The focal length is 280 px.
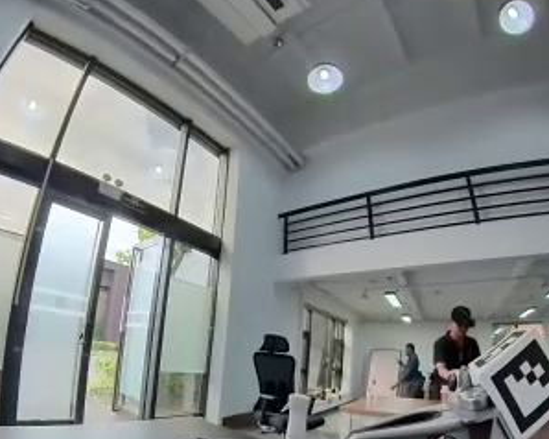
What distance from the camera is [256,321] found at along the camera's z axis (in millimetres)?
4071

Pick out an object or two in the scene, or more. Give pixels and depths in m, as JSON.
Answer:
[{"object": "bottle", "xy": [299, 423], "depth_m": 0.631}, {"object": "distant desk", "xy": [380, 406], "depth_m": 1.639}]

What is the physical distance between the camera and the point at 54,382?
5.659 feet

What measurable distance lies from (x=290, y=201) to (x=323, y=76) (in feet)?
7.120

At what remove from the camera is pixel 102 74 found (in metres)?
3.168

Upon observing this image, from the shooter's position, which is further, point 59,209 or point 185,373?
point 185,373

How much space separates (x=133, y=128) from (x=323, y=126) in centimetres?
337.2

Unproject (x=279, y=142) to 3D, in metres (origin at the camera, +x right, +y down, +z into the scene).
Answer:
(0.099, -1.342, 5.147)

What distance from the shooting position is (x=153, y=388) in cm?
251.2

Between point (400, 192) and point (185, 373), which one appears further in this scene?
point (400, 192)

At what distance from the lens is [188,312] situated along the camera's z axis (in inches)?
131.73

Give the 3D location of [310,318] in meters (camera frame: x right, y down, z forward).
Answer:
(0.835, 2.073, 5.864)

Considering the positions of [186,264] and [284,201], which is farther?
[284,201]

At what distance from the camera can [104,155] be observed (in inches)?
114.64

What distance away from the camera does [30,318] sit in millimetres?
1753

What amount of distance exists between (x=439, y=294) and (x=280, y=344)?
4.144 m

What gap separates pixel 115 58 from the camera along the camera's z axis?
3.186 metres

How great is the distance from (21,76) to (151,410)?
4.060 metres
